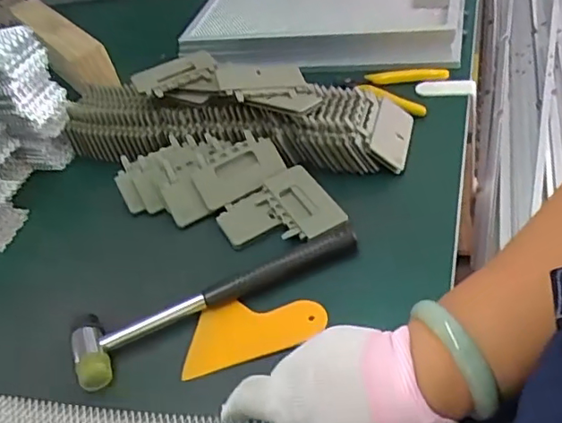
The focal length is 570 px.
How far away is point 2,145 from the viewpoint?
0.614 metres

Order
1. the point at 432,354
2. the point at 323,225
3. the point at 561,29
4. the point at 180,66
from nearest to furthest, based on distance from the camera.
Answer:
the point at 432,354
the point at 323,225
the point at 180,66
the point at 561,29

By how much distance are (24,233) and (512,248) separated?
464 mm

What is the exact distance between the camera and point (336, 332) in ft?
1.170

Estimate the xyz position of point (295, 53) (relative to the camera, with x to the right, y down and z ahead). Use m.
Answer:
(0.018, -0.188, 0.678)

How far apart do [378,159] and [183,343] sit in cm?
23.7

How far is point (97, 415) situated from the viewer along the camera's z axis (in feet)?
1.266

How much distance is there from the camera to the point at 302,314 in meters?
0.430

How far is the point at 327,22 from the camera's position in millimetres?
921

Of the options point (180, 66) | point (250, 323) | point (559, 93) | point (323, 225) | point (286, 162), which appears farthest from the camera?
point (559, 93)

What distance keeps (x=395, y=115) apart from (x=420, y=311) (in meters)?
0.271

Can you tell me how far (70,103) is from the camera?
2.062ft

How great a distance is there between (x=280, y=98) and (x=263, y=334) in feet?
0.762

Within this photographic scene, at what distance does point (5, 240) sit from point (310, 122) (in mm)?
319

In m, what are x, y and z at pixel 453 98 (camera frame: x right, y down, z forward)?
(0.182, -0.119, 0.600)

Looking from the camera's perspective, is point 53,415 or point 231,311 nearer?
point 53,415

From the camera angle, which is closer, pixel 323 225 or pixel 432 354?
pixel 432 354

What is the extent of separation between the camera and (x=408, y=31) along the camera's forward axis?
24.74 inches

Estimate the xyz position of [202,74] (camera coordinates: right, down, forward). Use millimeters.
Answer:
(-79, -138, 574)

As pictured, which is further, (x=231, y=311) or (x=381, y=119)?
(x=381, y=119)

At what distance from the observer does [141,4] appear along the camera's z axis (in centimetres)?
106.1

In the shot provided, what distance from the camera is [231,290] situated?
447 millimetres

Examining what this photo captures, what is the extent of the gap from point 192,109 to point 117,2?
627mm
